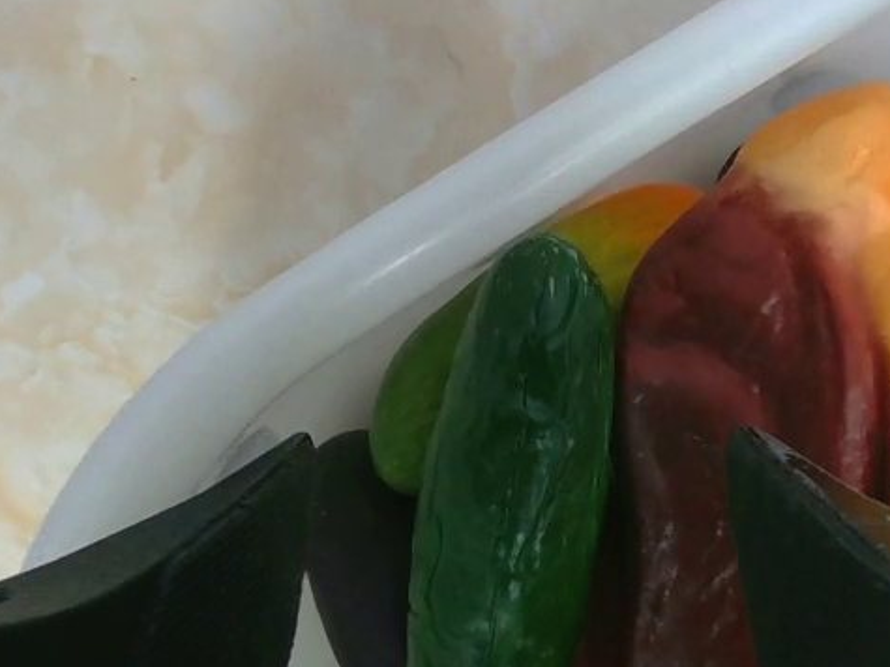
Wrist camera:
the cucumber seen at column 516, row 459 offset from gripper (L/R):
0.2 centimeters left
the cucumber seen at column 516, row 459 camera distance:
16.8 centimeters
